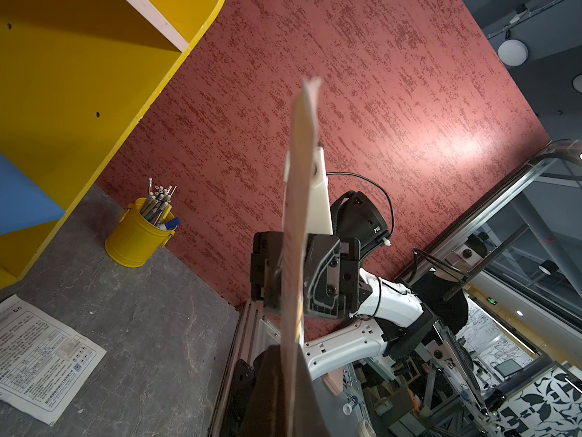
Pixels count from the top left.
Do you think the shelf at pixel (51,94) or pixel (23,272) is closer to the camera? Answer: shelf at pixel (51,94)
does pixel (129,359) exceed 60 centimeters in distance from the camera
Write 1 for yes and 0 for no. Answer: 0
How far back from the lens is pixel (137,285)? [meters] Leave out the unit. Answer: 0.508
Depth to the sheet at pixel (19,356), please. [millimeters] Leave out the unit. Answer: 298
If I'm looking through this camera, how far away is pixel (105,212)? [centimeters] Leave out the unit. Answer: 57.3
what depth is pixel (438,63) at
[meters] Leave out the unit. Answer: 0.629
